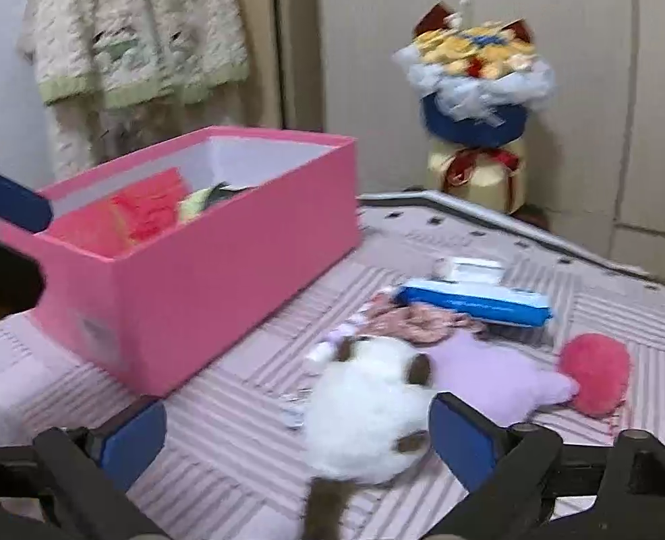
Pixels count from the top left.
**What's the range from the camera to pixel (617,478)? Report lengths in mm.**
68

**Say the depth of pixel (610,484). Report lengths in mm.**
67

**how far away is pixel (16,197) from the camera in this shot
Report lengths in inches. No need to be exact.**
8

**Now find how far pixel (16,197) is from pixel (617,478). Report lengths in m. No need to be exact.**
0.24

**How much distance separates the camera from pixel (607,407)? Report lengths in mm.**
293

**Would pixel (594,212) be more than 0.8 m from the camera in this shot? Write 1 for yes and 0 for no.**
1

